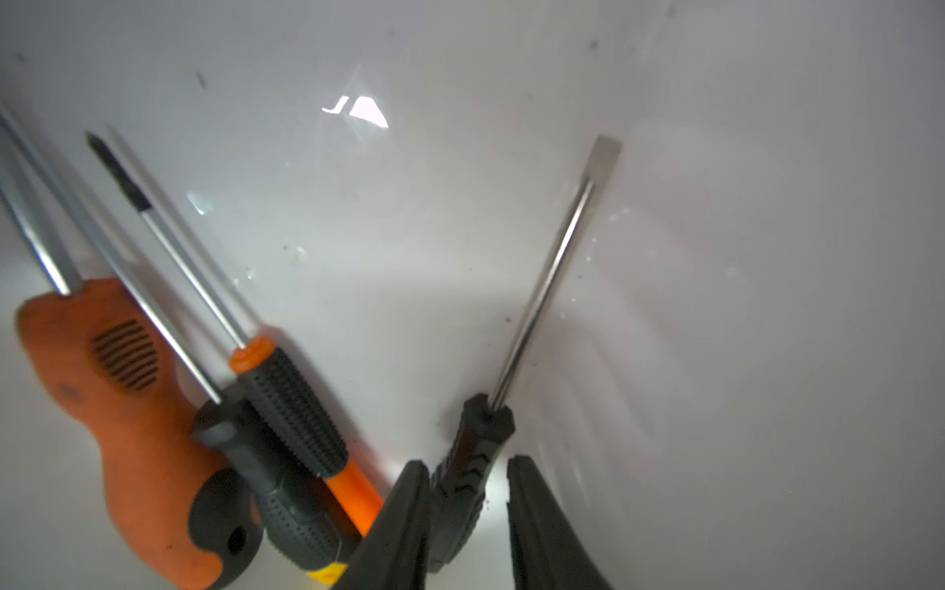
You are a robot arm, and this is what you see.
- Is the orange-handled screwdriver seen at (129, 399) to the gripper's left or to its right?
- left
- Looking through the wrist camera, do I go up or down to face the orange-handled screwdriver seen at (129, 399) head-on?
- up
